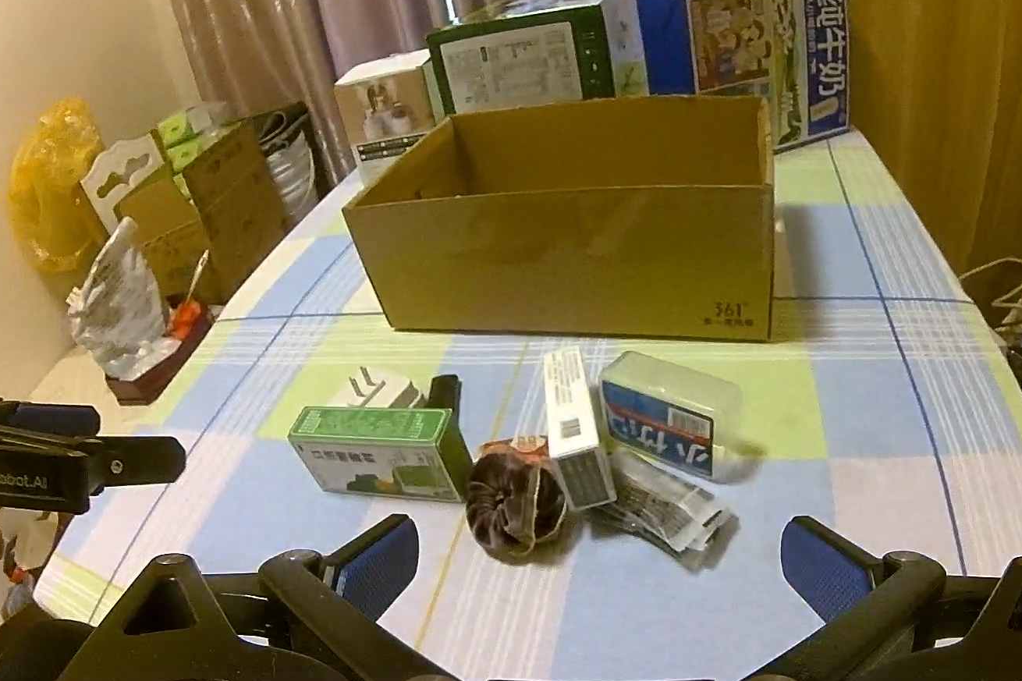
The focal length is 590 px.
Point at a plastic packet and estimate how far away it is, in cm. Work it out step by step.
Pixel: (664, 512)
Opposite edges: (642, 535), (675, 475)
Apparent span = √((675 - 642)² + (535 - 475)²) = 68 px
Real span ≈ 3.9 cm
Depth = focal length · real span / apparent span = 590 · 3.9 / 68 = 33.8 cm
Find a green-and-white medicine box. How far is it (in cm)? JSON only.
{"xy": [374, 450], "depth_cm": 34.0}
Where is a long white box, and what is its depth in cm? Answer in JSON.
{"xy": [576, 427], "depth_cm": 31.7}
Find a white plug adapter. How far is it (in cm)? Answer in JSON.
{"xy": [378, 391], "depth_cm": 41.5}
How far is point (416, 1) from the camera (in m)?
1.368
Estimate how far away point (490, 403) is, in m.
0.433
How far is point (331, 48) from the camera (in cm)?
144.9
